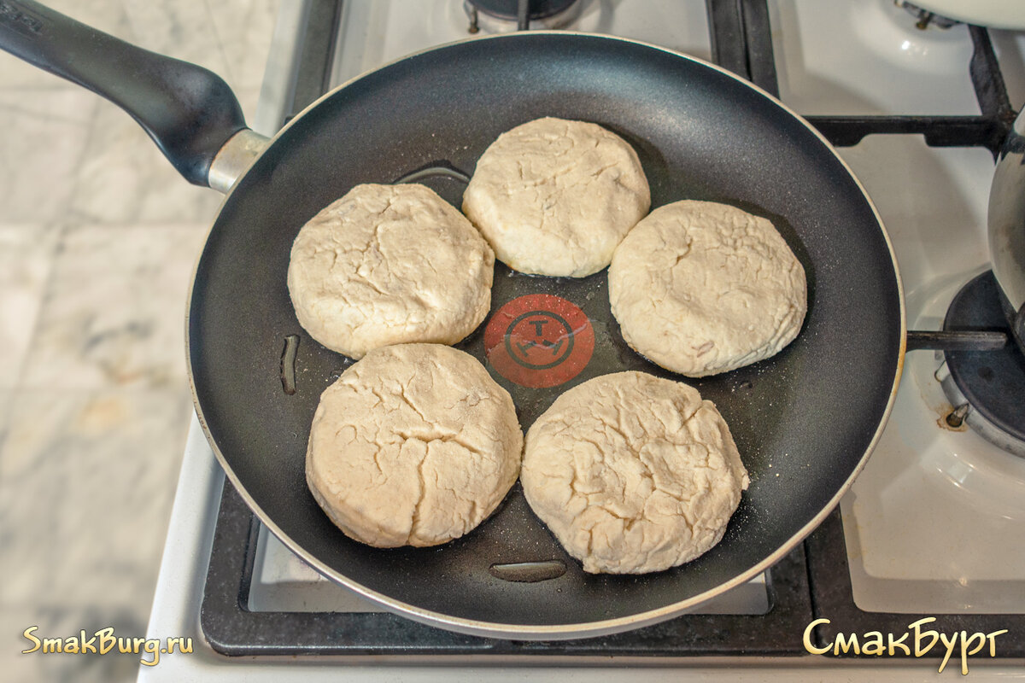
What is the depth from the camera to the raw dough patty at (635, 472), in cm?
38.8
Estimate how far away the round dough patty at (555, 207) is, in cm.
43.7
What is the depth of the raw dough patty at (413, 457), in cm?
39.0
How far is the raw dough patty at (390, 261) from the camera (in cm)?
42.0
